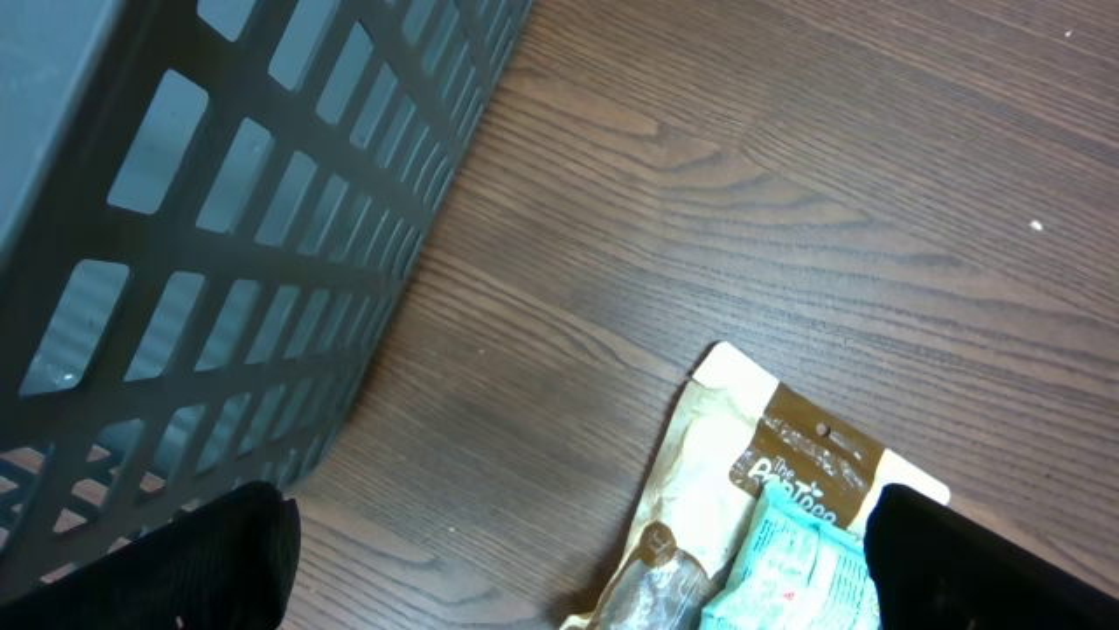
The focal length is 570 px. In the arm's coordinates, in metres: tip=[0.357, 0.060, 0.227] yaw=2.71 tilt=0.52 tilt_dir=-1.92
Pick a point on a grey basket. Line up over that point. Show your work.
Grey basket: at (301, 203)
Going straight down, the gripper lands at: (579, 399)
Offset right in the image ~ -0.081 m
Offset up in the image ~ 0.072 m
Image right, in the arm's axes = (cos(yaw), sin(yaw)) = (cos(2.71), sin(2.71)) = (-0.908, 0.418)
Image up, in the arm's axes = (-sin(yaw), cos(yaw)) = (-0.418, -0.908)
Move = offset right * image right + offset up * image up = -0.081 * (-0.908, 0.418) + 0.072 * (-0.418, -0.908) = (0.043, -0.099) m
Target = tip + move = (0.357, 0.060) + (0.043, -0.099) = (0.400, -0.039) m
Distance to move = sqrt(0.043**2 + (-0.099)**2) = 0.108 m
Lined up already (within 0.02 m)? 0.108 >= 0.02, so no
